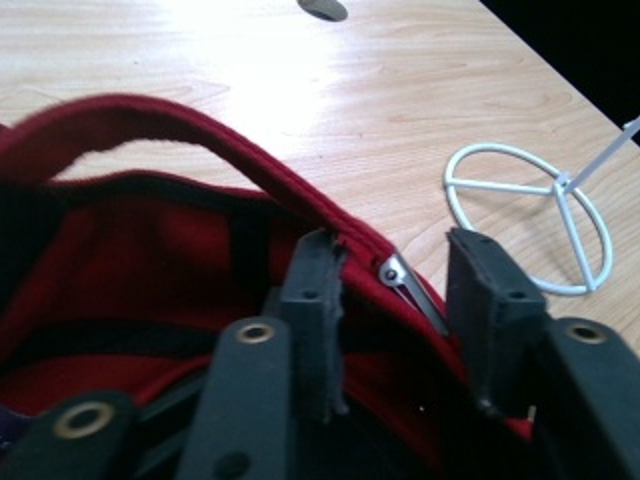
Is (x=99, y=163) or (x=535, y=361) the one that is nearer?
(x=535, y=361)

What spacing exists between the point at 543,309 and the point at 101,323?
15.3 centimetres

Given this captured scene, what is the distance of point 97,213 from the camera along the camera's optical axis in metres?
0.136

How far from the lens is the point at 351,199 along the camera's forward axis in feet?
0.869

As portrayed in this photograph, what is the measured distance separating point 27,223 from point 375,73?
1.020 feet

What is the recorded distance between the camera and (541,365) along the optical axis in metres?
0.068

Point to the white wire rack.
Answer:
(531, 215)

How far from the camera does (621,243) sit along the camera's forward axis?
1.025 feet

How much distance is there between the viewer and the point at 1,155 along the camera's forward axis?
0.091m

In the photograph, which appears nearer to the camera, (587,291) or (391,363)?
(391,363)

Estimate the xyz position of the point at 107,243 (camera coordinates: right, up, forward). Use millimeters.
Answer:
(-69, -1, 146)

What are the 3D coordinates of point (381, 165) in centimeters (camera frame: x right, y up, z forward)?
(4.2, 5.1, 29.1)

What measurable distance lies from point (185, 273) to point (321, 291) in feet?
0.328

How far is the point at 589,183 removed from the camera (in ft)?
1.145

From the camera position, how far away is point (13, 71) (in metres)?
0.255

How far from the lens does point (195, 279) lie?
0.166 metres

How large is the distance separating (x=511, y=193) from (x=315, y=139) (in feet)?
0.490
